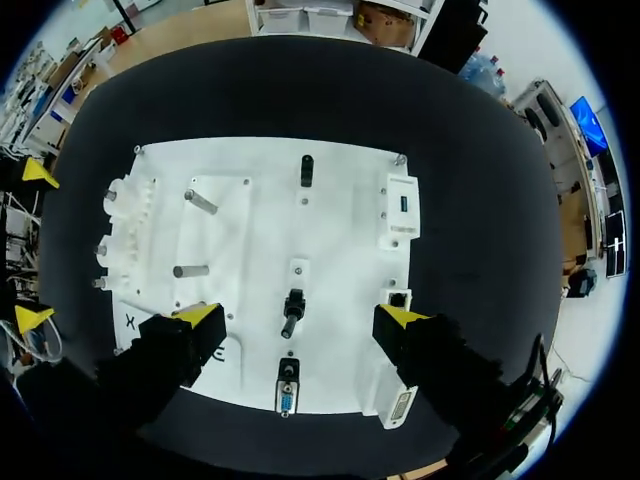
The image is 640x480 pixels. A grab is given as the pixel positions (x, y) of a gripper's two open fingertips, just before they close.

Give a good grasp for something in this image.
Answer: [[271, 305], [319, 311]]

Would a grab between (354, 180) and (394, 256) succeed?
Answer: No

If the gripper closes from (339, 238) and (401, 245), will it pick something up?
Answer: No

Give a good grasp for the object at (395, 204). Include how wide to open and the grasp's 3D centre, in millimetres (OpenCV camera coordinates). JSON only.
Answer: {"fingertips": [[365, 207], [421, 213]], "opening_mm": 52, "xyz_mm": [71, -20, 165]}

